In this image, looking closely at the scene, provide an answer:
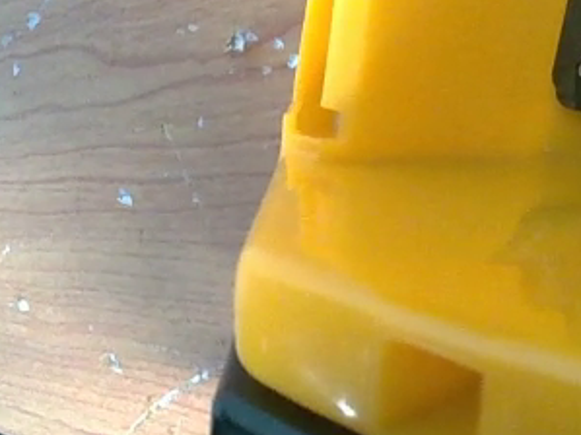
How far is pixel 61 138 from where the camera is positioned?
216mm

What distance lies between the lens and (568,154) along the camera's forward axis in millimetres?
110

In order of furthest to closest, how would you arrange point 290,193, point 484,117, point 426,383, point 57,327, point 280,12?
point 57,327, point 280,12, point 484,117, point 290,193, point 426,383

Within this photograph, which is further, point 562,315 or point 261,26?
point 261,26

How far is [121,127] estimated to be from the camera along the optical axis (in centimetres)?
19.6

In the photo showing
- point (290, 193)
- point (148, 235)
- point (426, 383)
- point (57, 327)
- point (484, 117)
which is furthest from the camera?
point (57, 327)

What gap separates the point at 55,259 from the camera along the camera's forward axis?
8.89 inches

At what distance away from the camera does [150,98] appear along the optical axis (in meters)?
0.187

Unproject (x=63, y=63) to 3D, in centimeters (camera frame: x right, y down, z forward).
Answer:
(-6.0, -4.0, 21.2)

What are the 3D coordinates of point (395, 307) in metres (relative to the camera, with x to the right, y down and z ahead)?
(0.006, 0.006, 0.046)

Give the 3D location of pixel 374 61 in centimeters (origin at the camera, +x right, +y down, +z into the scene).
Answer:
(1.0, -1.8, 8.8)

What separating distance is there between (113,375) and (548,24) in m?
0.151

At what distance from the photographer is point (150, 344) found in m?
0.198

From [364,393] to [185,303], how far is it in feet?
0.465

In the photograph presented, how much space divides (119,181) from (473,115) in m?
0.119

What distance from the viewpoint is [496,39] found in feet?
0.333

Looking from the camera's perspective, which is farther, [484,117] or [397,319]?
[484,117]

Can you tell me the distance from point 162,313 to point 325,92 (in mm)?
115

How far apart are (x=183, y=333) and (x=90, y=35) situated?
0.079 metres

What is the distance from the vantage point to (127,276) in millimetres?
201

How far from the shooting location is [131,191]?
0.645 feet

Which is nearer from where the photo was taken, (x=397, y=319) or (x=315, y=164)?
(x=397, y=319)
